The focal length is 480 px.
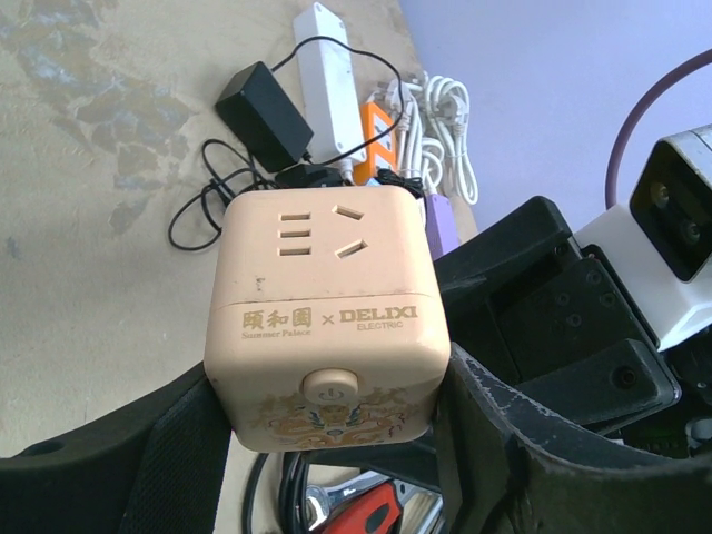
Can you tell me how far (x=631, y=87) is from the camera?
0.65 m

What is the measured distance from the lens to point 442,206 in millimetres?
595

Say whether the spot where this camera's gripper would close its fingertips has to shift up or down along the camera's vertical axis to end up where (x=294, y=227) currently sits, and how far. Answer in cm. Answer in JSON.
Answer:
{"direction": "up", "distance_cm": 3.5}

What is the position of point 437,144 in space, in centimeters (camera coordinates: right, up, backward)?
(10.3, 15.4, -59.6)

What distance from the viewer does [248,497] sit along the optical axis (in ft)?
1.01

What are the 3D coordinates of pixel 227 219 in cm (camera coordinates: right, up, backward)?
(-3.3, 1.2, -12.4)

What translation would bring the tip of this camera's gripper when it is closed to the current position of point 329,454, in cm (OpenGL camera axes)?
(-0.5, -4.2, -2.3)

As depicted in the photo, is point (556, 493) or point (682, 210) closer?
point (556, 493)

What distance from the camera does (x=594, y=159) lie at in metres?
0.70

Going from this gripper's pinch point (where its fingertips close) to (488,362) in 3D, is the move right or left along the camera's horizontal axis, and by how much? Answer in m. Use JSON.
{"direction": "right", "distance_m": 0.062}

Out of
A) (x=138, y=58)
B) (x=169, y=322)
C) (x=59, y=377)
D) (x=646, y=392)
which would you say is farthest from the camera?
(x=138, y=58)

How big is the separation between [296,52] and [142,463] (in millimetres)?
459

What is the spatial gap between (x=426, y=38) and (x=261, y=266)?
76.8 centimetres

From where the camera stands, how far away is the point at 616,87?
25.92 inches

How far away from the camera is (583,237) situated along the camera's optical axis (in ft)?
0.66

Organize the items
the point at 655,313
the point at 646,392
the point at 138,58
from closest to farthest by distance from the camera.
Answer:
the point at 646,392 → the point at 655,313 → the point at 138,58

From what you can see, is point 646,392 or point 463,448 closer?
point 463,448

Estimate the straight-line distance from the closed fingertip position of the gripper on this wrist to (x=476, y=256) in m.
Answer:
0.08

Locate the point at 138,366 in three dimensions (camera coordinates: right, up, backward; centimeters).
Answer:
(-12.4, -5.7, -27.5)

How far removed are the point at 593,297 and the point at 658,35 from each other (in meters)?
0.62

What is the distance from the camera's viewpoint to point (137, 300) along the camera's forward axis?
28.3 cm

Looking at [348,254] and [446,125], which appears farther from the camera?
[446,125]

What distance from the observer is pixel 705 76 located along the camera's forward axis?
605 mm

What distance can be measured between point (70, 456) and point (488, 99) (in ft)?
2.57

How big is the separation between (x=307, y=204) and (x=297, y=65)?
0.39 metres

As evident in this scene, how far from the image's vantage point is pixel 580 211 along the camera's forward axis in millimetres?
731

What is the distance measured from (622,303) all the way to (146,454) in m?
0.16
